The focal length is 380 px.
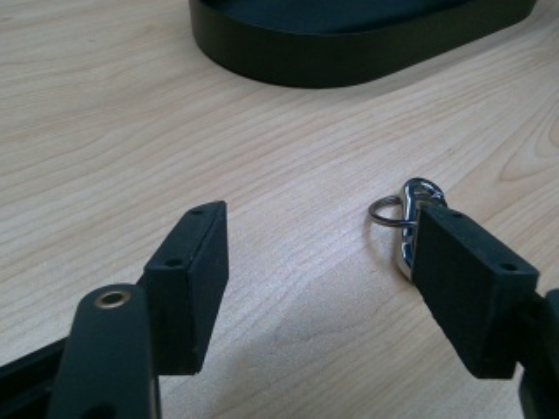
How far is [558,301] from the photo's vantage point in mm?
62

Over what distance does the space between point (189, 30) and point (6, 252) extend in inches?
7.13

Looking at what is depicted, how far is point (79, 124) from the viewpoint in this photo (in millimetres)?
189

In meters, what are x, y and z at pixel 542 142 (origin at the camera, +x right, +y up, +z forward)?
(0.136, 0.035, 0.192)

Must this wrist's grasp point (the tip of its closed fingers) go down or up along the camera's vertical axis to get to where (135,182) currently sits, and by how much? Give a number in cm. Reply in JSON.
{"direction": "up", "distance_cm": 1.9}

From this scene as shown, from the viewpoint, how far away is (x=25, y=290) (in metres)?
0.132

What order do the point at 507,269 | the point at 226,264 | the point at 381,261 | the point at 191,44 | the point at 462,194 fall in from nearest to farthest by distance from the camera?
the point at 507,269
the point at 226,264
the point at 381,261
the point at 462,194
the point at 191,44

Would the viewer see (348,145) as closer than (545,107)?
Yes

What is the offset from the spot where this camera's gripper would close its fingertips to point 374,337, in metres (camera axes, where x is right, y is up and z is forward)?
(0.020, -0.035, 0.011)

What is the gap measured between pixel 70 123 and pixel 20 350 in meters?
0.114

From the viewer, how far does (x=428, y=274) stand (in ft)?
0.300

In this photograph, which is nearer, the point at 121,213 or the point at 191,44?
the point at 121,213

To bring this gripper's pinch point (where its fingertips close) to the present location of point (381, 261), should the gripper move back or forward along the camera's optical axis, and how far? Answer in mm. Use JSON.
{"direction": "forward", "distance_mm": 30}

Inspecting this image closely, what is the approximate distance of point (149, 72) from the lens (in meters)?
0.220

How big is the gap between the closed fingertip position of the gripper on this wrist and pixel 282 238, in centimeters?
3.7

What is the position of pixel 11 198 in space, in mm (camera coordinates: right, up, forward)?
(-111, 5, 158)

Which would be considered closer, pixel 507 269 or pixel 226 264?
pixel 507 269

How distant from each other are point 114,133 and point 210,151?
0.049 m

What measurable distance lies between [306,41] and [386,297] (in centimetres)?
13.4

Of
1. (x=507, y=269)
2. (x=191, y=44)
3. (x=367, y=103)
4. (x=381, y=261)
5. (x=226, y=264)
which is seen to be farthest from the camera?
(x=191, y=44)

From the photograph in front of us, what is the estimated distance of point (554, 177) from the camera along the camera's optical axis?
0.576ft

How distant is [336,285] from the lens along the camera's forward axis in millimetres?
137

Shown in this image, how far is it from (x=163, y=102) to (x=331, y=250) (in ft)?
0.405

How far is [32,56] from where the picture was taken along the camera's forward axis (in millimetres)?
228

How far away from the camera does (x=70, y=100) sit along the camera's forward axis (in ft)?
0.662

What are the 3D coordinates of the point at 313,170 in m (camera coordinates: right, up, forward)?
(0.016, 0.018, 0.173)

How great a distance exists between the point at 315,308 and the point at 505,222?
0.301 feet
